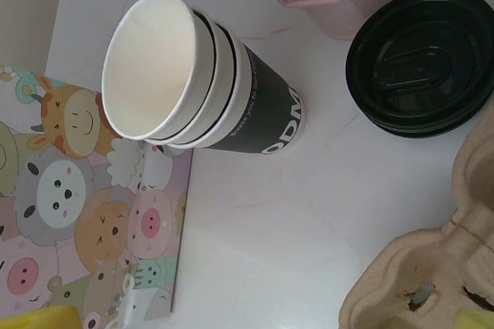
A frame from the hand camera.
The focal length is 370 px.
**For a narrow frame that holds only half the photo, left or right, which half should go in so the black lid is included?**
right

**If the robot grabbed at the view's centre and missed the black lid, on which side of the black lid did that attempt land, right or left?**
left

